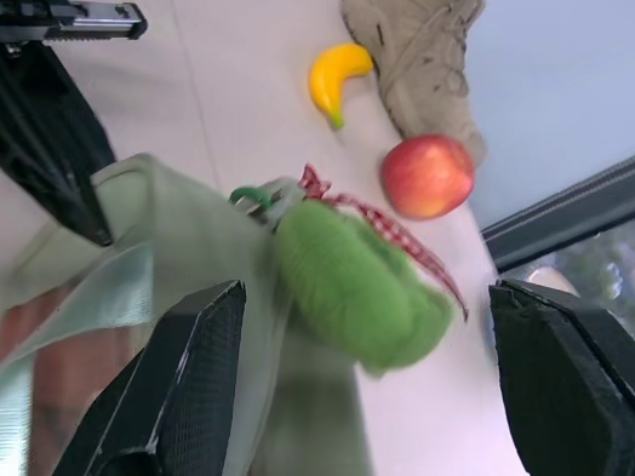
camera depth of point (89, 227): 15 cm
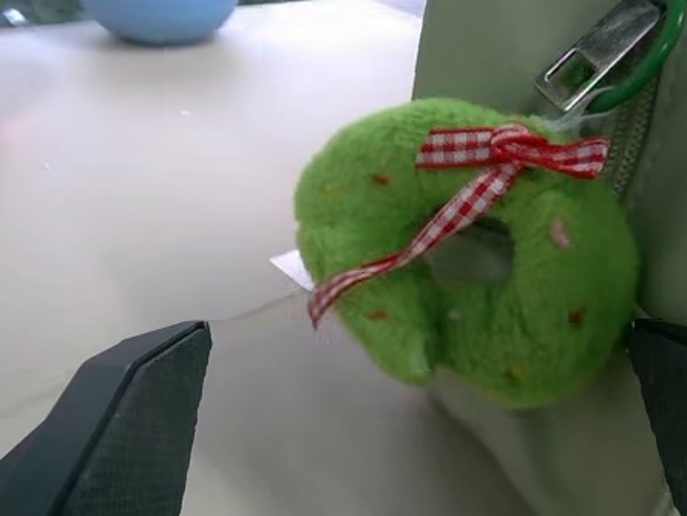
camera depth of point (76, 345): 20 cm
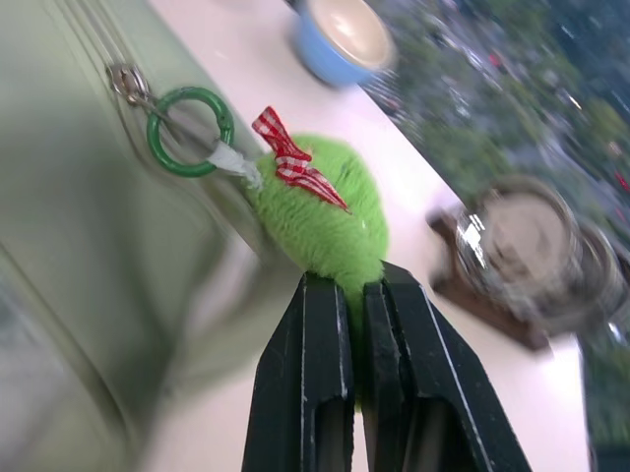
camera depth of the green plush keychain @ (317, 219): 9 cm
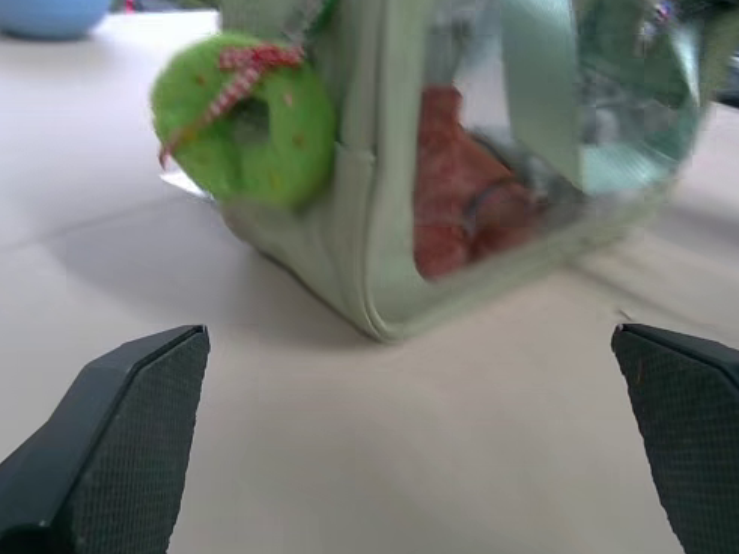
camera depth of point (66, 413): 7 cm
